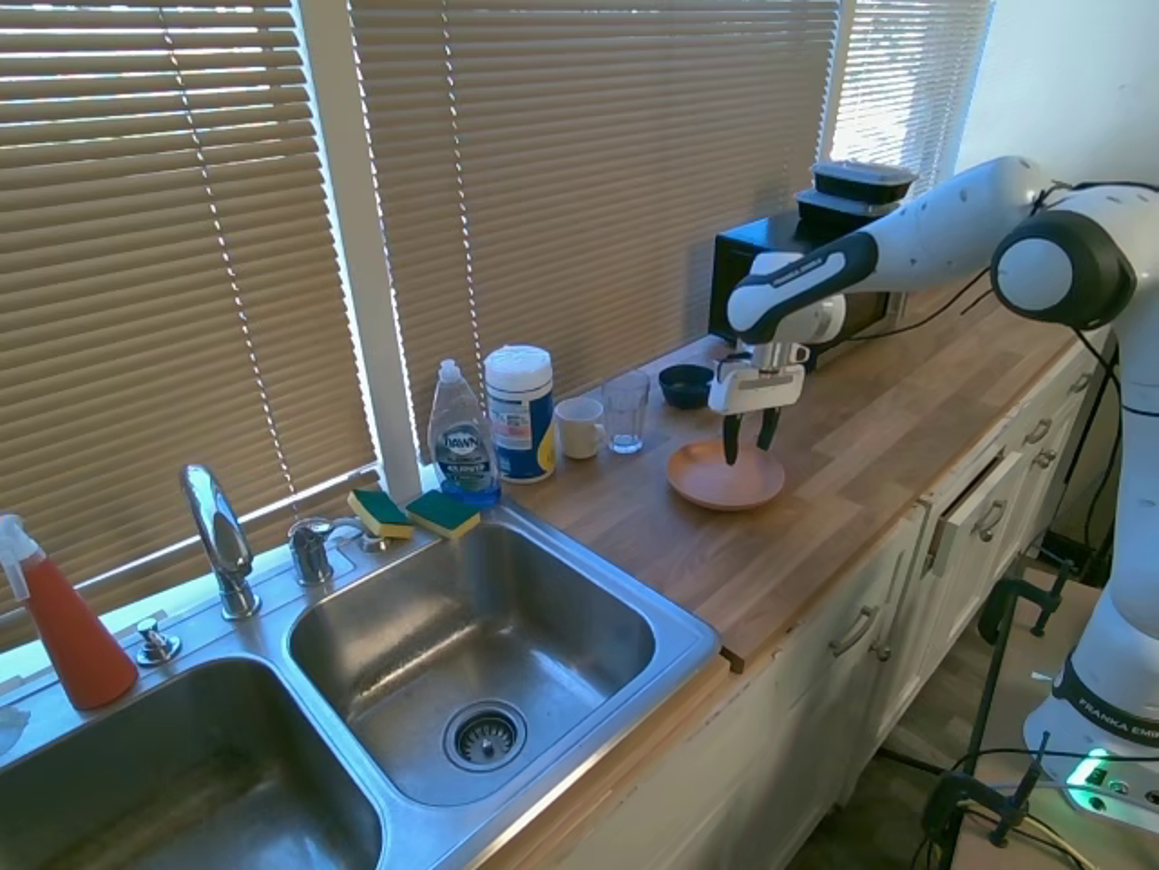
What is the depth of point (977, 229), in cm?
77.0
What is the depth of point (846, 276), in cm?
87.8
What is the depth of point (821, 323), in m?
1.033
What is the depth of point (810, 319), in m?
1.023
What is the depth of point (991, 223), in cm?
75.8
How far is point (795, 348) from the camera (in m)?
1.169
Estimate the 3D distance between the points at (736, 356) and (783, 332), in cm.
12.7
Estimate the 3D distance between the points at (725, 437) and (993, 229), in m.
0.524
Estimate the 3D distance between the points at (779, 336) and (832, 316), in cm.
8.5
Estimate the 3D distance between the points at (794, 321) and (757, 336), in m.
0.055
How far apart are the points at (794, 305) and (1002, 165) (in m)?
0.275
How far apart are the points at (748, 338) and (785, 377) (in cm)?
21.8
